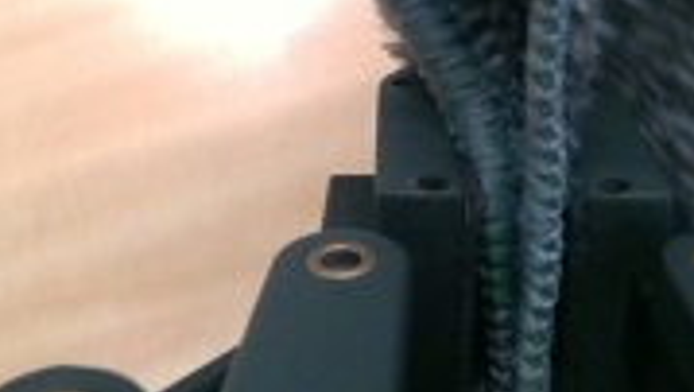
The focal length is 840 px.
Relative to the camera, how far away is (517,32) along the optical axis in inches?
3.87

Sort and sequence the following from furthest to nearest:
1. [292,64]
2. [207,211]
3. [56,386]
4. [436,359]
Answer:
1. [292,64]
2. [207,211]
3. [436,359]
4. [56,386]

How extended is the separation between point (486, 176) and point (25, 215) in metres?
0.162

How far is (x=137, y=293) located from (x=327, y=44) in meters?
0.095

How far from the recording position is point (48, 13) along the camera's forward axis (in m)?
0.269

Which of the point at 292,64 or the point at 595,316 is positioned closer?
the point at 595,316

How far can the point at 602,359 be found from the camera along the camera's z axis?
8.7cm

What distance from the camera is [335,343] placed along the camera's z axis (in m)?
0.069

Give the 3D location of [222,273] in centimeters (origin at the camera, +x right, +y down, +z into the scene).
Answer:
(-3.0, 1.9, 21.1)

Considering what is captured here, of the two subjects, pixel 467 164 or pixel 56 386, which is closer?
pixel 56 386

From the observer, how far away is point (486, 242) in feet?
0.310

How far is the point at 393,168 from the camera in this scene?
91mm

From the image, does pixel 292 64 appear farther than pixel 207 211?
Yes

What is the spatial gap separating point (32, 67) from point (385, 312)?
8.32 inches

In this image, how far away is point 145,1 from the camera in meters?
0.270

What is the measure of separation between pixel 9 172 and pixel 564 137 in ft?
0.596

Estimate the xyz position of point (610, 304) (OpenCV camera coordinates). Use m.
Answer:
(0.027, 0.011, 0.086)

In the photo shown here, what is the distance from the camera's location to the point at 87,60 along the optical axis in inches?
10.07

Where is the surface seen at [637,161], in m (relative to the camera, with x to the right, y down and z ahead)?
(0.032, -0.004, 0.088)

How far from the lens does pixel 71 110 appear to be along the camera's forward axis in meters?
0.244

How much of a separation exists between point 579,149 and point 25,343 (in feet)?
0.506

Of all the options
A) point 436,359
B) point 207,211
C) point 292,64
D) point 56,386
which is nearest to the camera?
point 56,386
